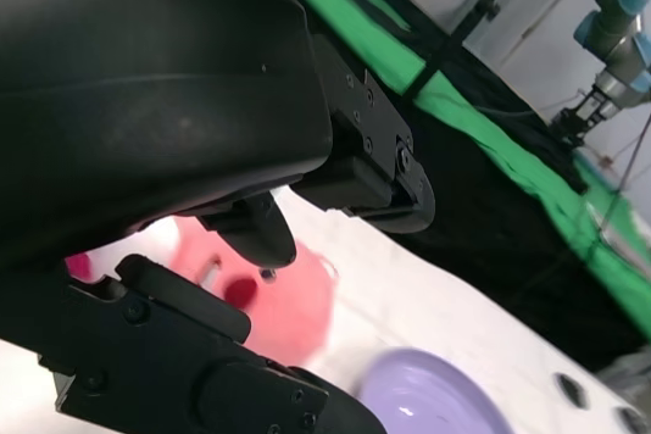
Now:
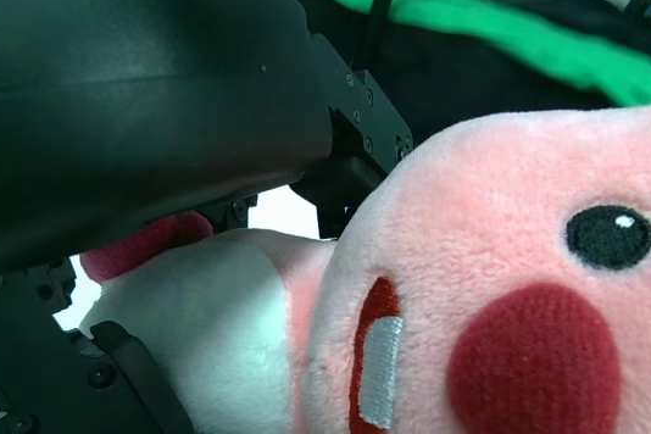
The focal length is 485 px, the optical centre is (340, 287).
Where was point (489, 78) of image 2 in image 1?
[469, 167]
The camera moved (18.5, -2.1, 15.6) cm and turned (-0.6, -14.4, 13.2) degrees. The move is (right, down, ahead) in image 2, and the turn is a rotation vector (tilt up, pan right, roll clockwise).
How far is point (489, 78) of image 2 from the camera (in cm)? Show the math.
In image 1: (469, 167)
Lens distortion: small
With the camera's turn undone = (469, 167) rotated by (0.6, 14.4, -13.2) degrees = (575, 105)
Disparity in x = 575 − 489 = 86 px
Pixels from centre = 575 − 340 = 235 px
Depth = (focal length × move right − pixels from centre × move ahead) ÷ disparity = (485 × 18.5 − 235 × 15.6) ÷ 86 = (8972.5 − 3666) ÷ 86 = 5306.5 ÷ 86 = 61.7 cm
